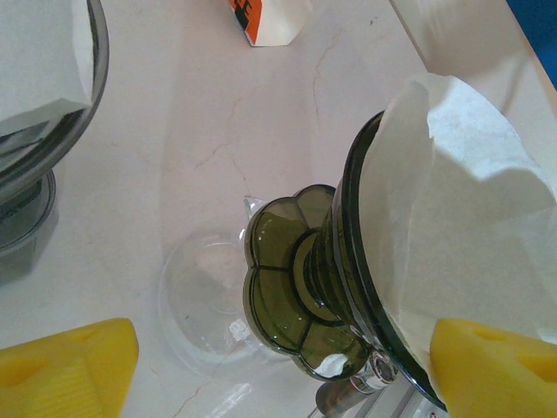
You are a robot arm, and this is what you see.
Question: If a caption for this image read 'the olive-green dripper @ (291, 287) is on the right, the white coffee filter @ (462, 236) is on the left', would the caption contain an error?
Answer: yes

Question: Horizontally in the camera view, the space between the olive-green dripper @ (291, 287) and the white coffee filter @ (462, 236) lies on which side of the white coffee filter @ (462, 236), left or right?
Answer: left

